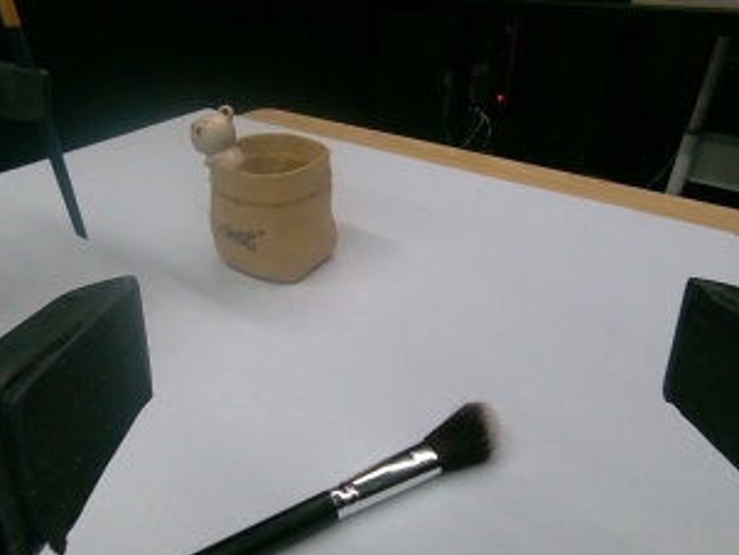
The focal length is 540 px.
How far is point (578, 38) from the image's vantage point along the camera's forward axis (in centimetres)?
160.9

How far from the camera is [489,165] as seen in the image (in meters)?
0.563

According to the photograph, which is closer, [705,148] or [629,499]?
[629,499]

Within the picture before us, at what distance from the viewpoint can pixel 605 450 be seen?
235 millimetres

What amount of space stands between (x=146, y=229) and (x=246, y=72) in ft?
3.267

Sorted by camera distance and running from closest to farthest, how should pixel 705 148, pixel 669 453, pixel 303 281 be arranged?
pixel 669 453 < pixel 303 281 < pixel 705 148

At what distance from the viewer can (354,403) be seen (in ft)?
0.851

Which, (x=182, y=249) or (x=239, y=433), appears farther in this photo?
(x=182, y=249)

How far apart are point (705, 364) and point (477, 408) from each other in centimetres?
15.9

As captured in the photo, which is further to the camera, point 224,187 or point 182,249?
point 182,249

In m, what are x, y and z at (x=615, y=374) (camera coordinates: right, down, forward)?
(0.125, 0.049, 0.274)

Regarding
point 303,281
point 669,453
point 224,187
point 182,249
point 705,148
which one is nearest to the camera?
point 669,453

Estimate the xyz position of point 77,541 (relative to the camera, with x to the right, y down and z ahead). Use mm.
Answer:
(-112, 101, 202)

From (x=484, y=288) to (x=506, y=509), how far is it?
15.5cm

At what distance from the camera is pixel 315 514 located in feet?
0.654

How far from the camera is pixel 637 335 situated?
299 mm

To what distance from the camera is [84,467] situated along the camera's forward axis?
7.0 centimetres

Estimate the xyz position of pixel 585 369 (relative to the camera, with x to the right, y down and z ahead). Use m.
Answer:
(0.111, 0.047, 0.276)

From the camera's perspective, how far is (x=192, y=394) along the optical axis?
0.874 ft

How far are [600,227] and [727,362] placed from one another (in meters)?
0.354

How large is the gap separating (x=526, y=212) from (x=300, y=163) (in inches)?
7.28

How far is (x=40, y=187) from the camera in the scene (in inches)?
19.05

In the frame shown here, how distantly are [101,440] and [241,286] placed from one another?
0.277m
